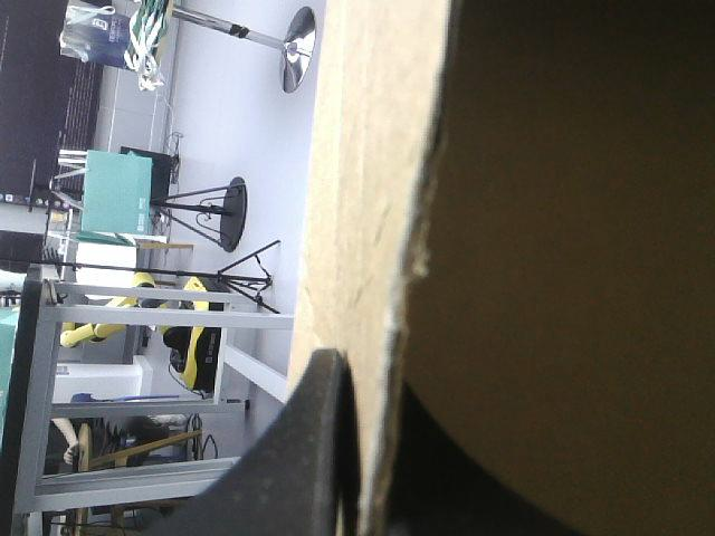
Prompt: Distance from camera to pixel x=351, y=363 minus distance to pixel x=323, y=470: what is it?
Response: Close to 3.0 cm.

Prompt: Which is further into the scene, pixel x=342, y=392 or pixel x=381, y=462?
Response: Pixel x=342, y=392 is more distant.

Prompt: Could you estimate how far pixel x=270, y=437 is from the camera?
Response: Pixel x=270, y=437 sits about 8.1 cm away.

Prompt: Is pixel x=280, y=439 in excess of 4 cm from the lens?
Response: Yes.

